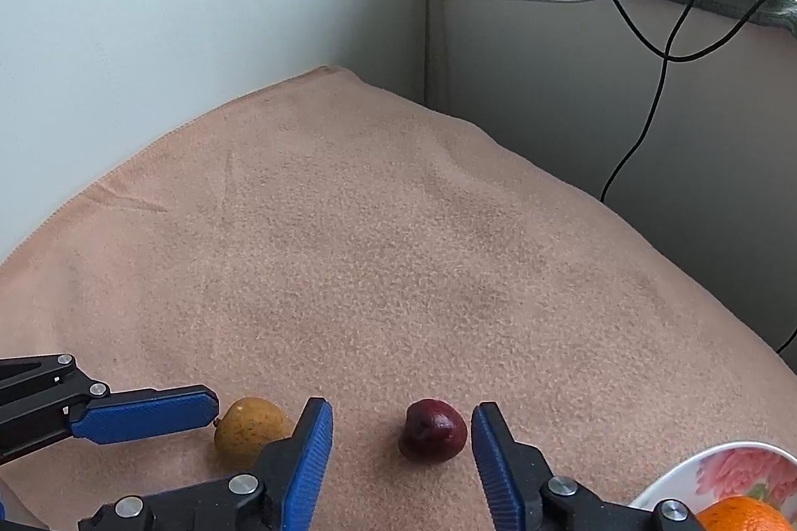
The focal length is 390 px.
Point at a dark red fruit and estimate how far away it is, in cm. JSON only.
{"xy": [432, 436], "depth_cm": 12.9}
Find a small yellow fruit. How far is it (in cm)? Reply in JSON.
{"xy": [252, 421], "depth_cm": 12.8}
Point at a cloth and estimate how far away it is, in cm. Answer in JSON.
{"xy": [333, 238], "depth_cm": 20.1}
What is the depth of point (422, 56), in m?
0.400
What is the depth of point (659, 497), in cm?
9.9
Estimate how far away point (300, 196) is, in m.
0.219
